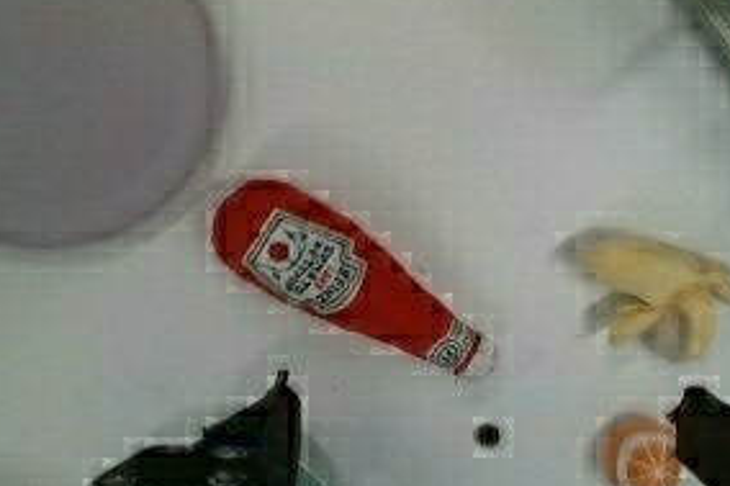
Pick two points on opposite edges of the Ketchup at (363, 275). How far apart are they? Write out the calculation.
Actual span: about 5.8 cm
Opposite edges: (335, 322), (381, 247)
Span in the image = sqrt((381 - 335)^2 + (322 - 247)^2) = 88 px
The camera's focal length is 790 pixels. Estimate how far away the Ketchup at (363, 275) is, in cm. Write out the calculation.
Distance = focal length * actual span / span in the image = 790 * 5.8 / 88 = 52.1 cm
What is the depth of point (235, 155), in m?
0.552
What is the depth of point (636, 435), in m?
0.547
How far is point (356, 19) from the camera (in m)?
0.556
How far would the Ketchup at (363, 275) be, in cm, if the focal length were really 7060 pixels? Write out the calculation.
Distance = focal length * actual span / span in the image = 7060 * 5.8 / 88 = 465.3 cm
